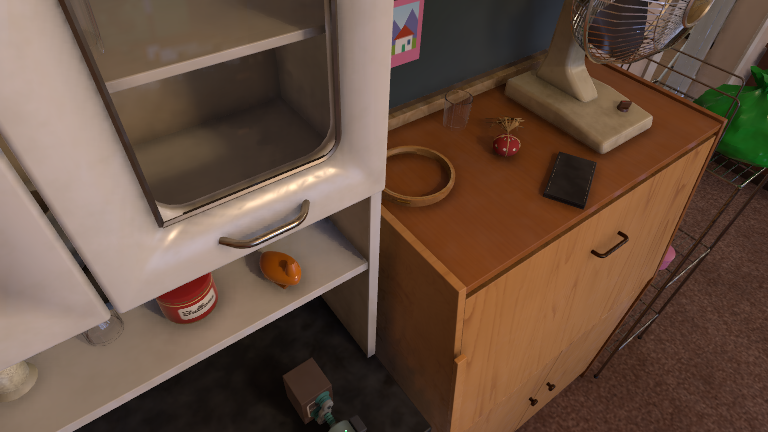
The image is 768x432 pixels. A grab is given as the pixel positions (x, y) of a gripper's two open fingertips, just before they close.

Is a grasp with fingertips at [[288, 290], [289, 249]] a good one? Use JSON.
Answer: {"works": true}

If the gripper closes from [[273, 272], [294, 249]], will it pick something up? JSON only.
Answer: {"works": false, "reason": "finger_hits_object"}

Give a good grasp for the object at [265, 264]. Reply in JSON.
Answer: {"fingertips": [[254, 271], [303, 272]]}

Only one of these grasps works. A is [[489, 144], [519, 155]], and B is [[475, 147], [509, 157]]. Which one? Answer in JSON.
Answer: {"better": "A", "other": "slips"}

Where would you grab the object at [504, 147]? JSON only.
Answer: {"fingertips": [[489, 142], [520, 155]]}

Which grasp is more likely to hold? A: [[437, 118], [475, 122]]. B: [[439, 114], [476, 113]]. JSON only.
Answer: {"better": "B", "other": "slips"}

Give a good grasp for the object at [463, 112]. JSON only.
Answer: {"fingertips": [[438, 112], [475, 116]]}

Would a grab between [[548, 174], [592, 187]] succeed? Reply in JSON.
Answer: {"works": true}

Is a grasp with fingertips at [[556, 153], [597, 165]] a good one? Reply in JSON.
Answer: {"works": false, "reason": "slips"}

